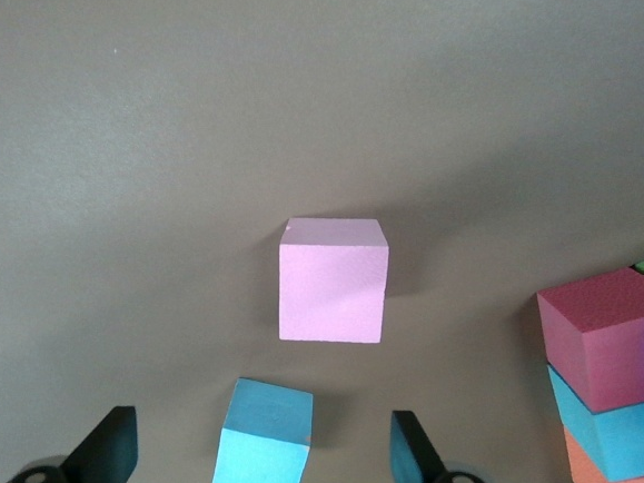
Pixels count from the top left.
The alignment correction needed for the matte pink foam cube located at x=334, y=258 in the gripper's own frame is 0.03 metres to the right and 0.06 metres up.
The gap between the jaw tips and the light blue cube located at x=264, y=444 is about 0.14 metres.
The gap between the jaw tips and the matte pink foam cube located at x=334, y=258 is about 0.11 metres.
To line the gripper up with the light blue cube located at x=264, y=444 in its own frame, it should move 0.01 metres to the left and 0.07 metres down.
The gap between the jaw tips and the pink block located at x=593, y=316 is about 0.22 metres.
